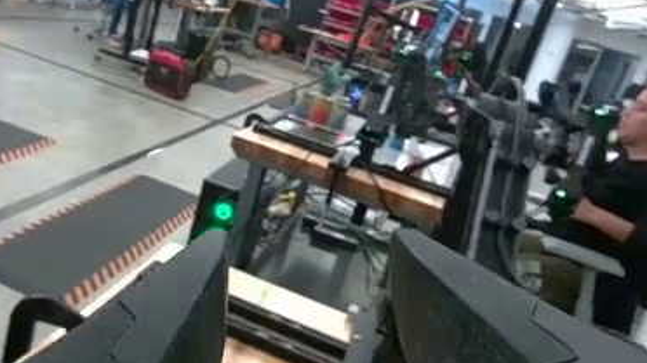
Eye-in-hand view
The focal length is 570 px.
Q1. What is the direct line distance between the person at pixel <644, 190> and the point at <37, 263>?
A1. approximately 2.34 m

